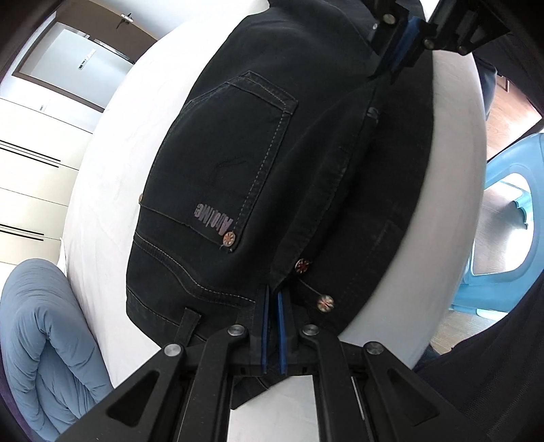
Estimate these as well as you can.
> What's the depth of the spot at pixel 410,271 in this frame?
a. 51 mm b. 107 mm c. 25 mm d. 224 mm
b
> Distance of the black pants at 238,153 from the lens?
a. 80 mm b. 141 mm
b
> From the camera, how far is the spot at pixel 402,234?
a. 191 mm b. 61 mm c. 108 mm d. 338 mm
c
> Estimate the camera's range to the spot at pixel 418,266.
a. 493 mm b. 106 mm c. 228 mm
b
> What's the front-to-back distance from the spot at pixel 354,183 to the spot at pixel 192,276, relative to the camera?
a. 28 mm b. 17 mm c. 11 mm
a
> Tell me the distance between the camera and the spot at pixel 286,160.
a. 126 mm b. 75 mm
a
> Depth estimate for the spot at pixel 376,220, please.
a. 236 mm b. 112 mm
b
